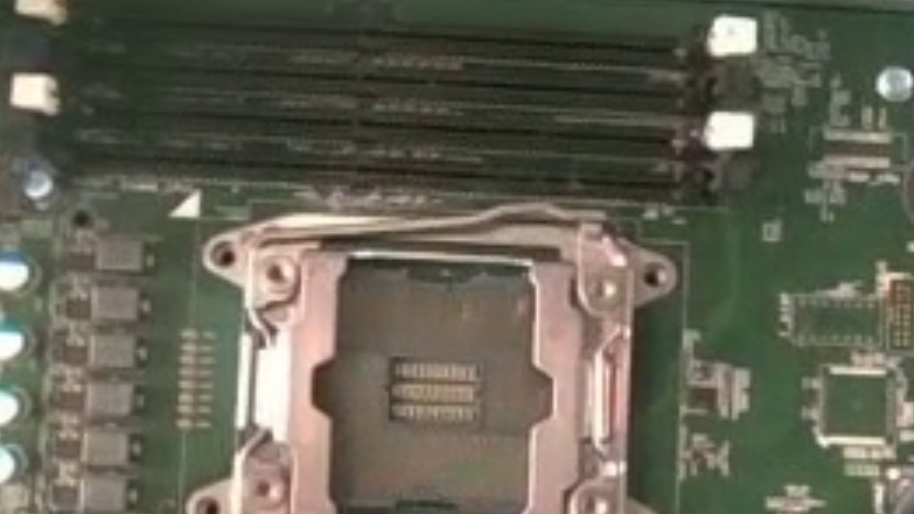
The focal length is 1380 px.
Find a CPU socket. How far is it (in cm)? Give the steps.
Pixel: (428, 358)
Endpoints: (245, 385), (630, 391)
Size in the image = sqrt((630 - 245)^2 + (391 - 385)^2) = 385 px
Actual size: about 8.3 cm
Depth = focal length * actual size / size in the image = 1380 * 8.3 / 385 = 29.8 cm
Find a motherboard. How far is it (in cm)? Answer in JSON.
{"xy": [337, 421], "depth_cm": 29.9}
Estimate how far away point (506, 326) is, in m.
0.30
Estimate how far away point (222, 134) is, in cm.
30.6
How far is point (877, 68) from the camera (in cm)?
31.0
